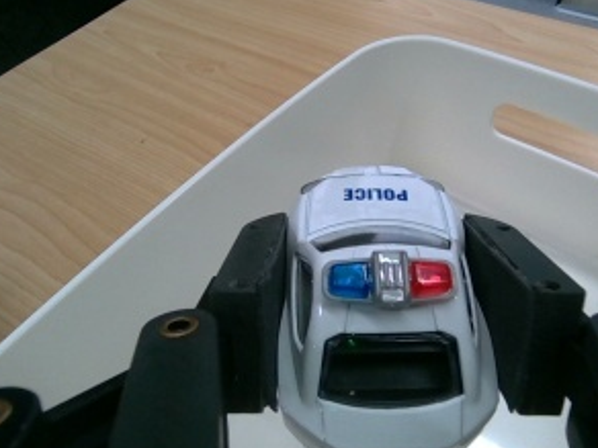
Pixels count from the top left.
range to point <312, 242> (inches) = 3.4
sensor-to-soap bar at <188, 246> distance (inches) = No soap bar in this image
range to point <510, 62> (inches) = 7.6
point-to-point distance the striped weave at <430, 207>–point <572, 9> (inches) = Can't see any striped weave
